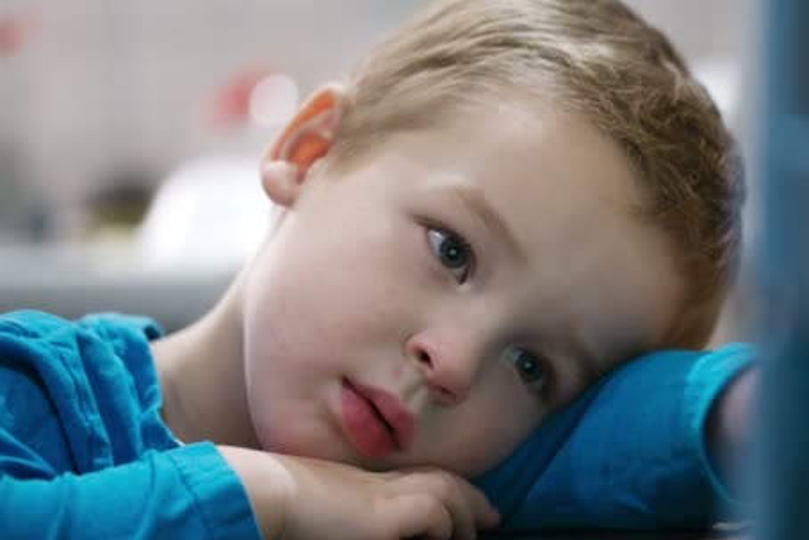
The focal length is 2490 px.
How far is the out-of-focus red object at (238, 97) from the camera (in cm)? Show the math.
Edges: (249, 69), (222, 126)
True span ~ 7.9 cm
Span in the image = sqrt((249 - 222)**2 + (126 - 69)**2) = 63 px
Depth = focal length * true span / span in the image = 2490 * 7.9 / 63 = 312.2 cm
